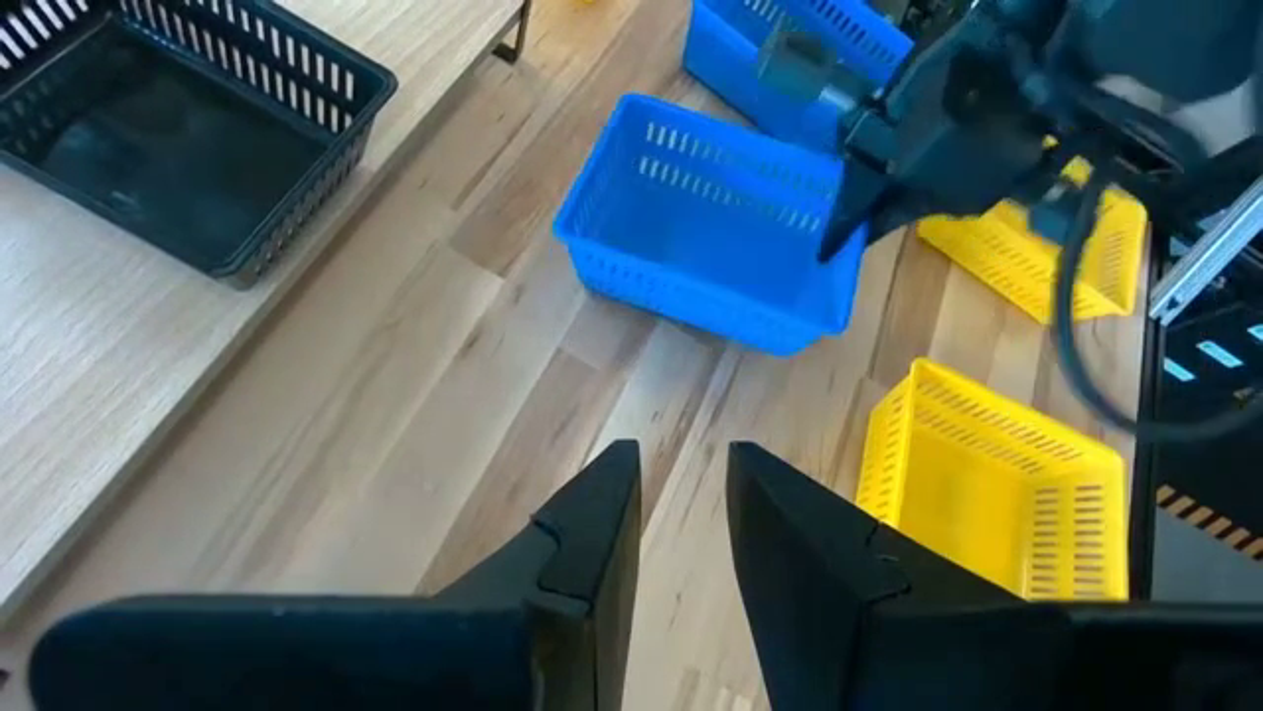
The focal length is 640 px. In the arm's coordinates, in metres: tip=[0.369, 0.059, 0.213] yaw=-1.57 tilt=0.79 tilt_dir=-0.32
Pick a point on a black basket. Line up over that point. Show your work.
Black basket: pixel (190, 107)
Where the gripper would land: (517, 572)
Offset right in the picture ≈ -0.183 m
Offset up in the picture ≈ 0.214 m
Picture right, in the arm's axes = (cos(yaw), sin(yaw)) = (cos(-1.57), sin(-1.57)) = (0.001, -1.000)
Picture up, in the arm's axes = (-sin(yaw), cos(yaw)) = (1.000, 0.001)
Move = offset right × picture right + offset up × picture up = -0.183 × (0.001, -1.000) + 0.214 × (1.000, 0.001) = (0.214, 0.183) m
Goal = tip + move = (0.369, 0.059) + (0.214, 0.183) = (0.583, 0.242) m
Distance to move = √(0.214² + 0.183²) = 0.282 m
Already lined up (within 0.02 m)? 0.282 ≥ 0.02, so no
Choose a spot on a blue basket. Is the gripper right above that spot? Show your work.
Blue basket: pixel (699, 204)
Where the gripper would land: (517, 572)
Offset right in the picture ≈ 0.102 m
Offset up in the picture ≈ 0.235 m
Picture right, in the arm's axes = (cos(yaw), sin(yaw)) = (cos(-1.57), sin(-1.57)) = (0.001, -1.000)
Picture up, in the arm's axes = (-sin(yaw), cos(yaw)) = (1.000, 0.001)
Move = offset right × picture right + offset up × picture up = 0.102 × (0.001, -1.000) + 0.235 × (1.000, 0.001) = (0.235, -0.102) m
Goal = tip + move = (0.369, 0.059) + (0.235, -0.102) = (0.604, -0.043) m
Distance to move = √(0.235² + (-0.102)²) = 0.256 m
Lined up (within 0.02 m)? 0.256 ≥ 0.02, so no
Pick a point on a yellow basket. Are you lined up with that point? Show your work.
Yellow basket: pixel (993, 484)
Where the gripper would land: (517, 572)
Offset right in the picture ≈ 0.311 m
Offset up in the picture ≈ 0.062 m
Picture right, in the arm's axes = (cos(yaw), sin(yaw)) = (cos(-1.57), sin(-1.57)) = (0.001, -1.000)
Picture up, in the arm's axes = (-sin(yaw), cos(yaw)) = (1.000, 0.001)
Move = offset right × picture right + offset up × picture up = 0.311 × (0.001, -1.000) + 0.062 × (1.000, 0.001) = (0.062, -0.311) m
Goal = tip + move = (0.369, 0.059) + (0.062, -0.311) = (0.431, -0.252) m
Distance to move = √(0.062² + (-0.311)²) = 0.317 m
Lined up (within 0.02 m)? 0.317 ≥ 0.02, so no
